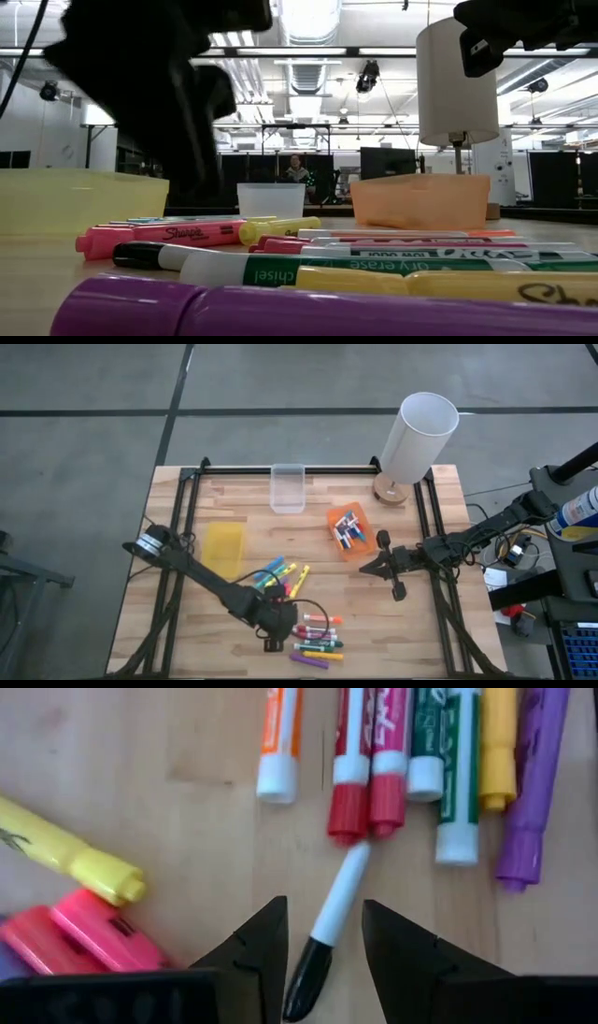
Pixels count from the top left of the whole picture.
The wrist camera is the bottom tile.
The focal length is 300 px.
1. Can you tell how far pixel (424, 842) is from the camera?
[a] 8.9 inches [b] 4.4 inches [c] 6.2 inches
[c]
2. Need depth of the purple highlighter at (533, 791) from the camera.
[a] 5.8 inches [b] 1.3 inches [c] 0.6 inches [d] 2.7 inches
[a]
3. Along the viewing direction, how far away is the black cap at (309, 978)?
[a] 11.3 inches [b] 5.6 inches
[b]
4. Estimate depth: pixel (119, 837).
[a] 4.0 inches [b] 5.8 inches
[b]
